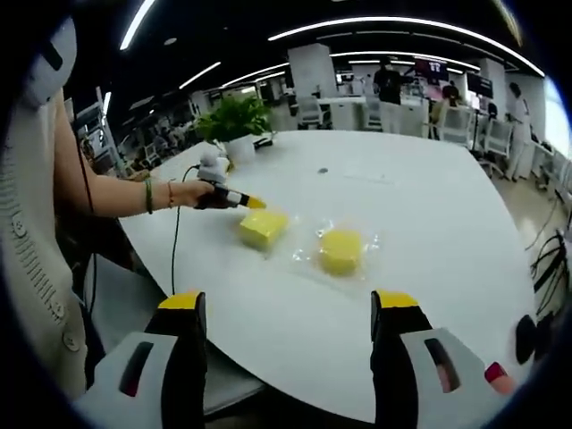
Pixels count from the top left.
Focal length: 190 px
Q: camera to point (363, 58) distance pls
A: Around 395 centimeters.
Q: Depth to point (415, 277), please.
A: Around 26 centimeters.
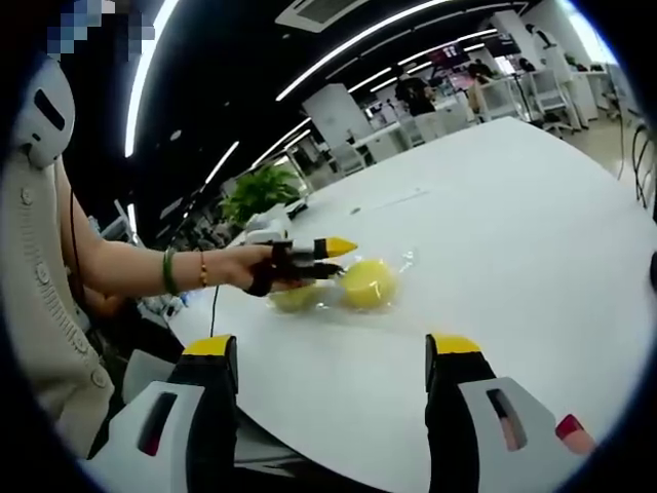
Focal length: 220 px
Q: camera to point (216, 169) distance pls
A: Around 500 centimeters.
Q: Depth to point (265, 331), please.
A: Around 40 centimeters.
